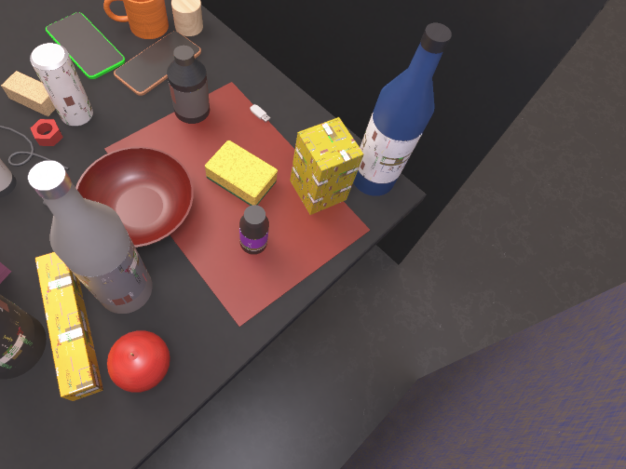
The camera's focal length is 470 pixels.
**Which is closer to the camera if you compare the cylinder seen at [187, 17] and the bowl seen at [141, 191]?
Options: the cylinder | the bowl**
the bowl

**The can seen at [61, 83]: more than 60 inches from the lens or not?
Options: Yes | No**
No

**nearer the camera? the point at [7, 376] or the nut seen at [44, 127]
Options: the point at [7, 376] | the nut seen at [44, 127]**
the point at [7, 376]

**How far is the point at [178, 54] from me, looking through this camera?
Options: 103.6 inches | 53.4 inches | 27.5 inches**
27.5 inches

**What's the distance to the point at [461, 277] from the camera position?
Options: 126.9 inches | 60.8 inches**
60.8 inches

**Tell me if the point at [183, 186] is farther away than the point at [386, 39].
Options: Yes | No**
No

